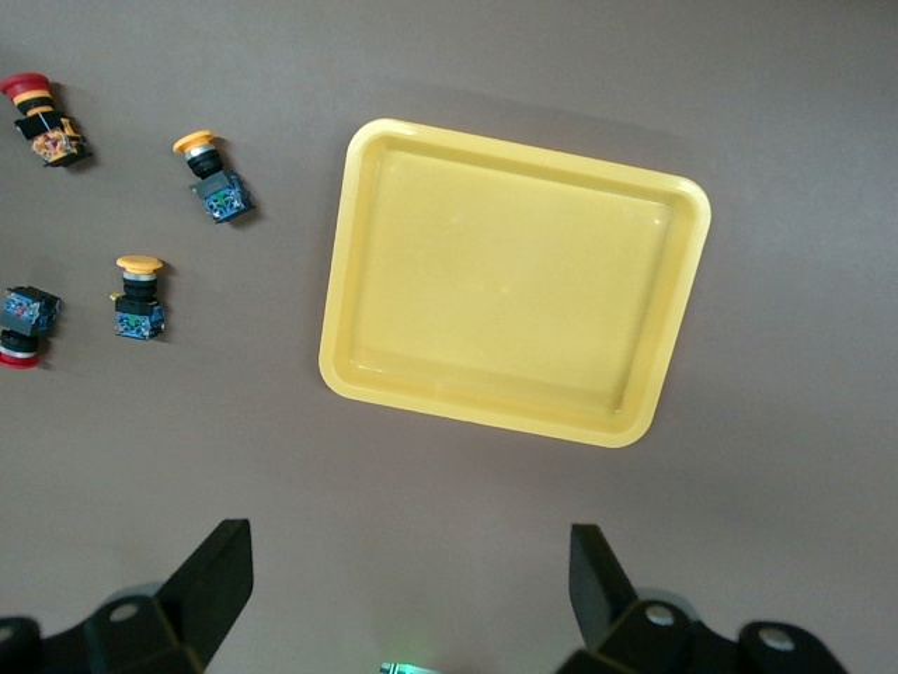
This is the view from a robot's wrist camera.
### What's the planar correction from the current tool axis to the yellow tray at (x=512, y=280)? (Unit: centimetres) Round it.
7 right, then 7 up

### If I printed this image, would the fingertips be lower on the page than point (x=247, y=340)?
yes

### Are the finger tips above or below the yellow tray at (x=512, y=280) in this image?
below

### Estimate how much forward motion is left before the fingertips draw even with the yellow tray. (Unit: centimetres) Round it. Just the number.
38

